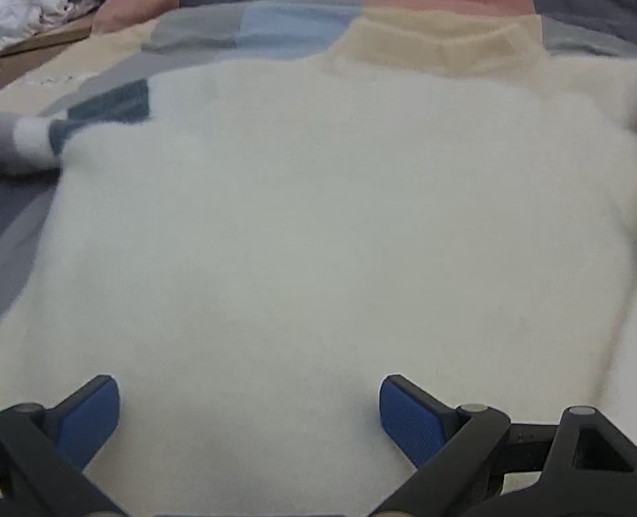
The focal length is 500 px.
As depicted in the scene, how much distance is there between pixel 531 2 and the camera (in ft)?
1.990

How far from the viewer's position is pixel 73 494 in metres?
0.057

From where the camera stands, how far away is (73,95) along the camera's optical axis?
0.566 m

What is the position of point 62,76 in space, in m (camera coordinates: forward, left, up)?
(0.655, 0.389, 0.289)

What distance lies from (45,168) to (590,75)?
49.5 centimetres

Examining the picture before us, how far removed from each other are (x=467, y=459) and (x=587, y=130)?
1.069 feet

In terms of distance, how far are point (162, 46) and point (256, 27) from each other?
0.150 meters

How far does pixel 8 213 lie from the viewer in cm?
35.7

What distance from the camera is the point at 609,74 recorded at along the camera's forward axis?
0.363m

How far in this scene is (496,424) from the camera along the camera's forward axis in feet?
0.286

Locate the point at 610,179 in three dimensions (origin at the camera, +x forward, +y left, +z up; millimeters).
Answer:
(268, -185, 49)

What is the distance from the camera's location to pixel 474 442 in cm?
8.1

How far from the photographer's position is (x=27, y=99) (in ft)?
1.943

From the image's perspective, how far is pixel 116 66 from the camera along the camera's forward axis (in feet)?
2.084

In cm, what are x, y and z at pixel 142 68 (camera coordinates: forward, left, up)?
(60.8, 23.4, 26.2)

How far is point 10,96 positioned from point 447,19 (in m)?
0.653
